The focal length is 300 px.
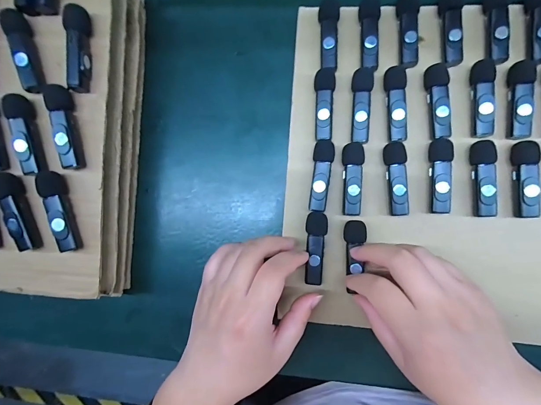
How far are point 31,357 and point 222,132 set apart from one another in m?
1.09

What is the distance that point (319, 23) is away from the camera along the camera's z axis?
0.921ft

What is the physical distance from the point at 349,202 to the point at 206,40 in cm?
21.8

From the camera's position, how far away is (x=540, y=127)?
0.27m

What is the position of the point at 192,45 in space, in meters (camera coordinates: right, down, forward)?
(-0.081, -0.162, 0.307)

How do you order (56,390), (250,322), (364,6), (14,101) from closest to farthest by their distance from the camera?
1. (250,322)
2. (14,101)
3. (364,6)
4. (56,390)

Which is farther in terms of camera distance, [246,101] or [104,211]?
[246,101]

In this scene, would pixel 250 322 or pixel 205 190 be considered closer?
pixel 250 322

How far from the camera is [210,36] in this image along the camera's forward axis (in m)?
0.31

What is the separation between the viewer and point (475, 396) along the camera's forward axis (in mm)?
198

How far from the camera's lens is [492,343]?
0.676 ft

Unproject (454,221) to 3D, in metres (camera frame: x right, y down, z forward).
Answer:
(0.163, 0.017, 0.271)

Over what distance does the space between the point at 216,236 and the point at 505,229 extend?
0.26 metres

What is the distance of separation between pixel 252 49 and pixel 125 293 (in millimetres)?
275

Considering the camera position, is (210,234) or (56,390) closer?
(210,234)

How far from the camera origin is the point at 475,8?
27.9cm

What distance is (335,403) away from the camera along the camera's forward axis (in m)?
0.32

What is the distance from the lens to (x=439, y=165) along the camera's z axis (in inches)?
10.50

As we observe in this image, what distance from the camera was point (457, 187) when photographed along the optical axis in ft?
0.91

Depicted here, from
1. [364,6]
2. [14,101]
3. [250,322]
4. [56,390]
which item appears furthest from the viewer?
[56,390]

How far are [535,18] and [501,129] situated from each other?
0.10 metres

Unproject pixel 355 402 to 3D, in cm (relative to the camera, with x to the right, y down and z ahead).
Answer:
(8.8, 20.9, 31.4)

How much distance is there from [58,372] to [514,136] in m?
1.30
